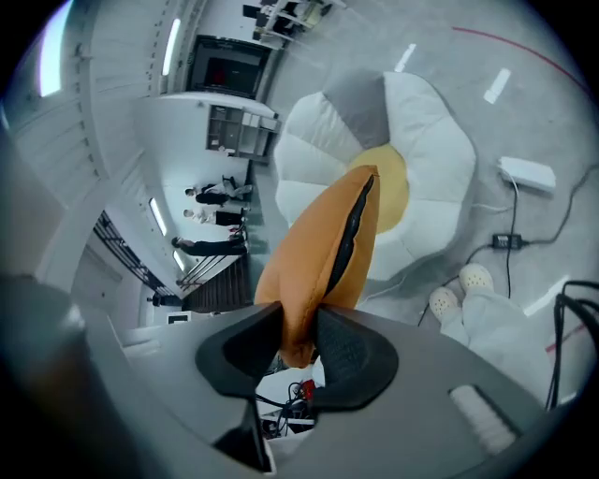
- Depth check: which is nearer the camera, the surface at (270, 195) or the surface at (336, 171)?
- The surface at (336, 171).
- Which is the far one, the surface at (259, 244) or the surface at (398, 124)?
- The surface at (259, 244).
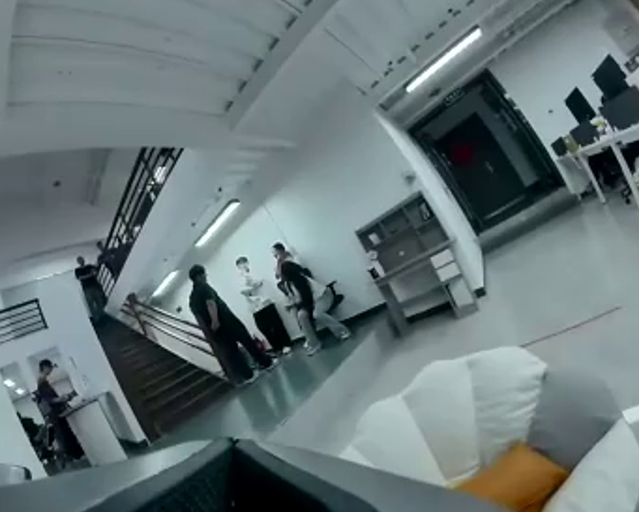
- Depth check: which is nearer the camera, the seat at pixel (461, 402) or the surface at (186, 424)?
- The seat at pixel (461, 402).
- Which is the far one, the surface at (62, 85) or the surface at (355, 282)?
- The surface at (355, 282).
